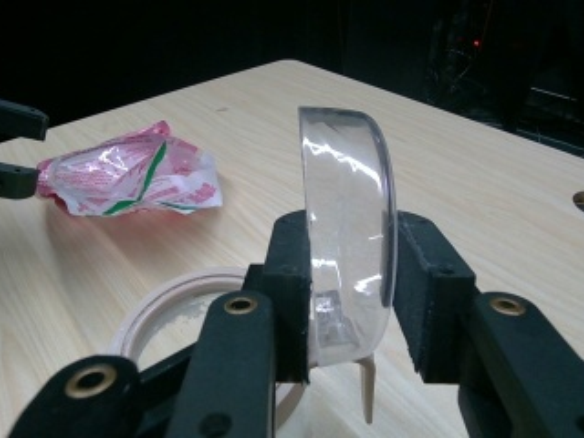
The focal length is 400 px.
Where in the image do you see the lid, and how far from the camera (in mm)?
[347,227], 89 mm

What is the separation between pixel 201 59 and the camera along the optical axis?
4.280 ft

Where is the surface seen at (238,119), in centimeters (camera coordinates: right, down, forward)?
(-7.0, -13.2, 53.0)

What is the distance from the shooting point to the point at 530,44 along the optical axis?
56.41 inches

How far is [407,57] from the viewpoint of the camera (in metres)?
1.525

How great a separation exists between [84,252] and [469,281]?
13.26 inches

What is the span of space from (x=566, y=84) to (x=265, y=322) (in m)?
2.196

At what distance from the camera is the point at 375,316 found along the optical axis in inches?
3.51

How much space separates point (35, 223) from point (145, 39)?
3.061 ft

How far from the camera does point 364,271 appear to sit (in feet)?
0.290

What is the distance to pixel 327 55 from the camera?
5.215 ft

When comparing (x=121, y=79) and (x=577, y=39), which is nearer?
(x=121, y=79)

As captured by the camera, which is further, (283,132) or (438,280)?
(283,132)

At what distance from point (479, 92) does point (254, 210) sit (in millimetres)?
1834

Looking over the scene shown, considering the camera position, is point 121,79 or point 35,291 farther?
point 121,79

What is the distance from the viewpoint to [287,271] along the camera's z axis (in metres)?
0.076

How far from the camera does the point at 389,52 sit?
153.2 centimetres

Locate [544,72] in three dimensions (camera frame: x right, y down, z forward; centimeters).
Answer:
(117.9, -68.6, 177.0)
